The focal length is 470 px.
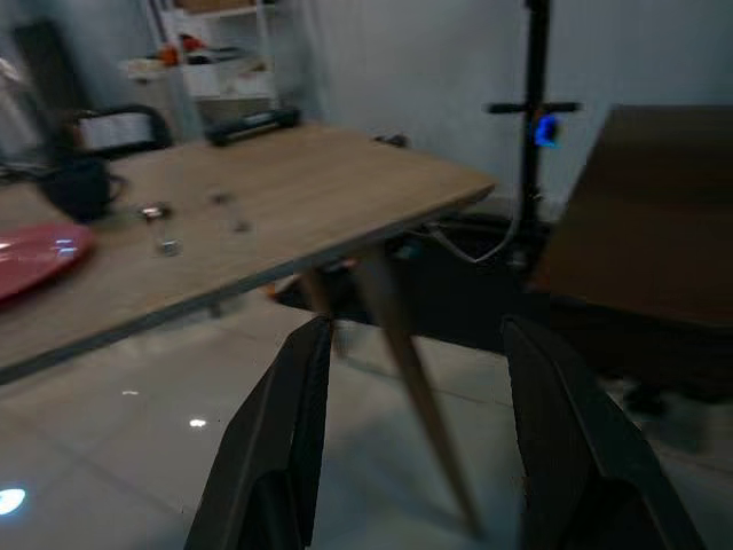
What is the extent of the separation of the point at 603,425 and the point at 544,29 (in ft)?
4.36

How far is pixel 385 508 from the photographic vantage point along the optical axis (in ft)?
2.88

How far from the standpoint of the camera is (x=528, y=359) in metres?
0.09

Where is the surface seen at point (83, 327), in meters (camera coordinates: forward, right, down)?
(0.377, -0.227, 0.046)

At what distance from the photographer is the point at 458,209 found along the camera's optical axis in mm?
511

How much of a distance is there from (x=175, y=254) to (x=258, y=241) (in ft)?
0.27

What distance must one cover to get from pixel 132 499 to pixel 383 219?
0.88m

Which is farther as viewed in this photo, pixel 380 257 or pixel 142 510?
pixel 142 510

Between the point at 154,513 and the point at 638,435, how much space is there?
108.1 cm

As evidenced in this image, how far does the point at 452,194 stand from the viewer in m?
0.51

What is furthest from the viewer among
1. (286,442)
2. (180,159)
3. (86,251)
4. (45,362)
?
(180,159)

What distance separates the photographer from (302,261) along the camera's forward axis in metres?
0.44

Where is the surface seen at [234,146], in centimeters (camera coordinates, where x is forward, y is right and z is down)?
(83.0, -23.0, -22.2)

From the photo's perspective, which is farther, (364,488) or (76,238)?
(364,488)

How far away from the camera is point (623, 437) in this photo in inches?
2.71

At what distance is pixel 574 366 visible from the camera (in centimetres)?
8.4

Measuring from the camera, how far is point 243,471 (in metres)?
0.06

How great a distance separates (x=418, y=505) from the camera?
875mm

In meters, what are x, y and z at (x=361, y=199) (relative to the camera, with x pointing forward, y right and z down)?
(0.532, -0.002, -0.080)

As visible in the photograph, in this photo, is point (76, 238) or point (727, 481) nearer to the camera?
point (76, 238)

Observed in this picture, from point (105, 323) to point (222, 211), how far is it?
21.0 centimetres

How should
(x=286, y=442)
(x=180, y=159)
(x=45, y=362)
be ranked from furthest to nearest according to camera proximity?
(x=180, y=159), (x=45, y=362), (x=286, y=442)

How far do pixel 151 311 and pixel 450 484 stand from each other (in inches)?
23.21
